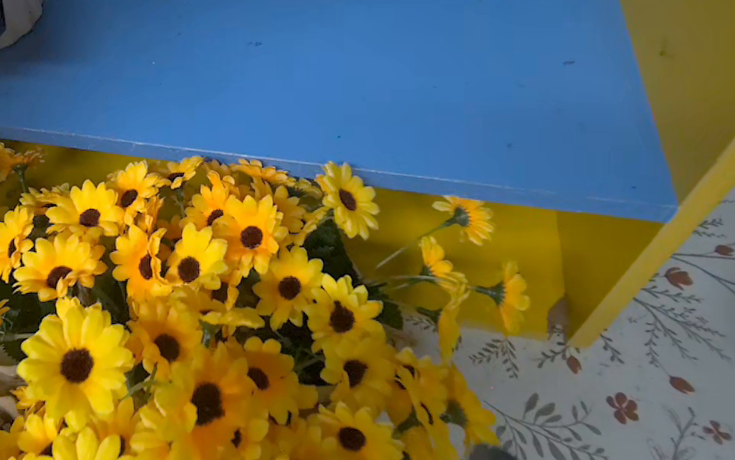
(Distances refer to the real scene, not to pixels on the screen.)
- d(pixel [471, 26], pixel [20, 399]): 12.8 inches.
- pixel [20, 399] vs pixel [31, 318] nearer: Pixel [20, 399].
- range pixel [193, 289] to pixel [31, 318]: 4.5 inches.
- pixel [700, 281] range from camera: 17.1 inches.
